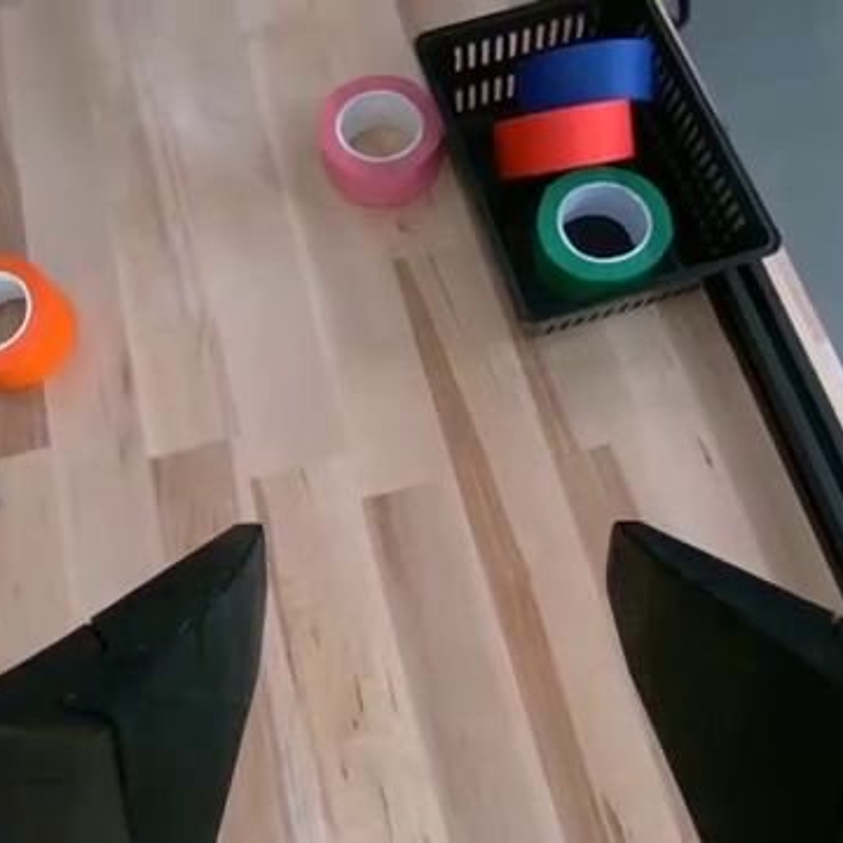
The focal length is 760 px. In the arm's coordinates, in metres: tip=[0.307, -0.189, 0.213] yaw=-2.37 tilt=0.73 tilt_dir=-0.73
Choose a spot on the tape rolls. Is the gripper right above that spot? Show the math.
Tape rolls: at (1, 321)
Where the gripper would land: (431, 659)
Gap right in the picture ≈ -0.210 m
Gap up in the picture ≈ 0.160 m
Picture right, in the arm's axes = (cos(yaw), sin(yaw)) = (cos(-2.37), sin(-2.37)) = (-0.717, -0.697)
Picture up, in the arm's axes = (-sin(yaw), cos(yaw)) = (0.697, -0.717)
Move = gap right × picture right + gap up × picture up = -0.210 × (-0.717, -0.697) + 0.160 × (0.697, -0.717) = (0.262, 0.032) m
New position = tip + move = (0.307, -0.189) + (0.262, 0.032) = (0.569, -0.157) m
Length of the move = √(0.262² + 0.032²) = 0.264 m
Lined up (within 0.02 m)? 0.264 ≥ 0.02, so no
